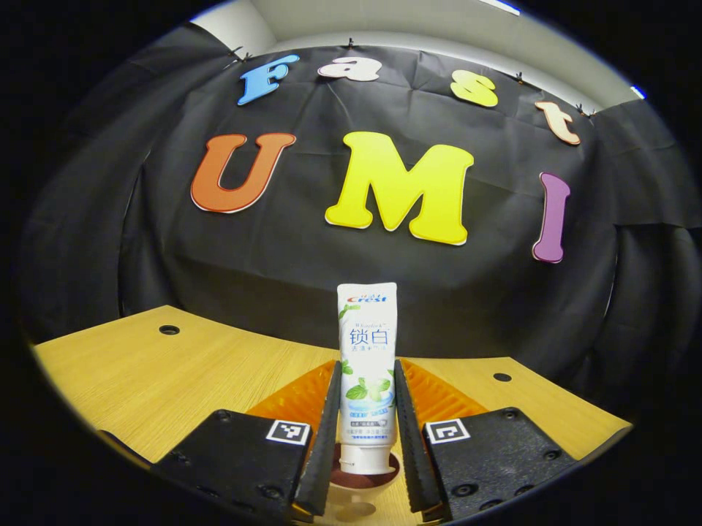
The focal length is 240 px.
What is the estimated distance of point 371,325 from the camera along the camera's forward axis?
134 mm

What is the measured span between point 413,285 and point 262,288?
372 millimetres

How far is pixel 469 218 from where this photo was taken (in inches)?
20.82

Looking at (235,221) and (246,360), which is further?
(235,221)

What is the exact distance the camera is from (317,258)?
1.812ft

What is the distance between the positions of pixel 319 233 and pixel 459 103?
2.154ft

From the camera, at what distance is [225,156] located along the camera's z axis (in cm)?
53.8

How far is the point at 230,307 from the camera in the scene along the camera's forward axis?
55.5 cm

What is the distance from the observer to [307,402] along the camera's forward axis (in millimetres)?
92

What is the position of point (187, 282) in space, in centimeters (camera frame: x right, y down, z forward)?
(-46.6, 5.8, 54.4)

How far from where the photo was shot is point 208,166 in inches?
21.10

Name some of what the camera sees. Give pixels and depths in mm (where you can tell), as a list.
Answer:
- cup [361,478]
- toothpaste [366,372]: 117 mm

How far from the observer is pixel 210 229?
538 mm

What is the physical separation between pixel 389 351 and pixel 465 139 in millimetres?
681

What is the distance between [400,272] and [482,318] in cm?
27.3

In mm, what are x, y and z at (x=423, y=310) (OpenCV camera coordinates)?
(180, 133, 550)
